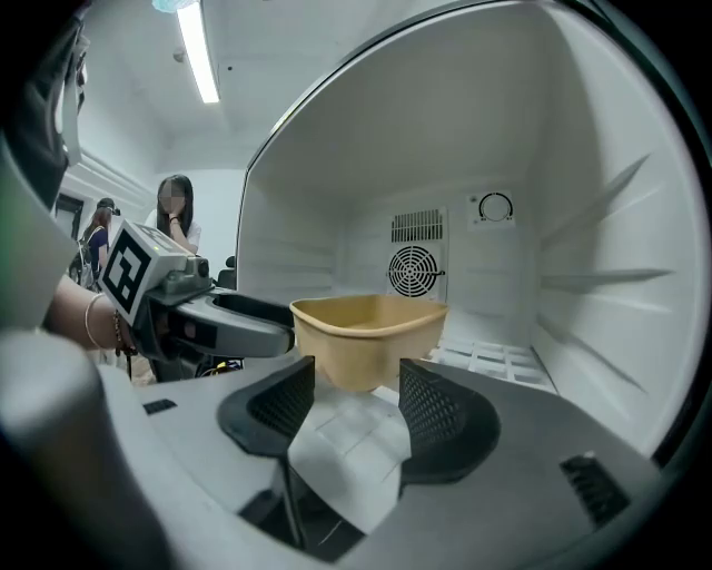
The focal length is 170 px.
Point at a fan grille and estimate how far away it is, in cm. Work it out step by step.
Position in the image: (414, 272)
Edge pixels: (388, 271), (437, 271)
Apparent size = 437 − 388 = 49 px
Real size ≈ 8.0 cm
Depth = focal length × real size ÷ apparent size = 170 × 8.0 ÷ 49 = 27.8 cm
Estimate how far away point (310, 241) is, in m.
0.316
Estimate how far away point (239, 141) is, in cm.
177.7
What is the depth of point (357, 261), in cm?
34.1
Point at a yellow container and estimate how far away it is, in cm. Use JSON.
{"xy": [357, 338], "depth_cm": 9.5}
